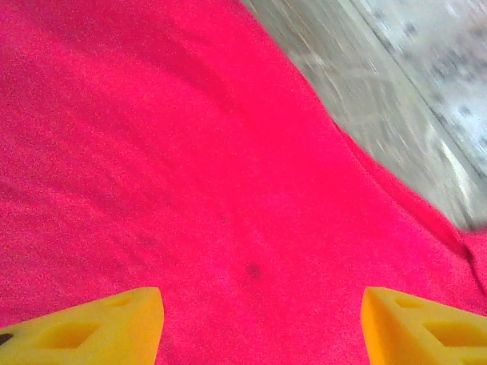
Q1. Looking at the image, is the t-shirt located at (198, 178) situated on the gripper's left or right?
A1. Left

Q2. After a 6.3 inches push forward along its pointing axis, is the end effector still shy of the t-shirt located at (198, 178)? Answer yes or no.
A2. No

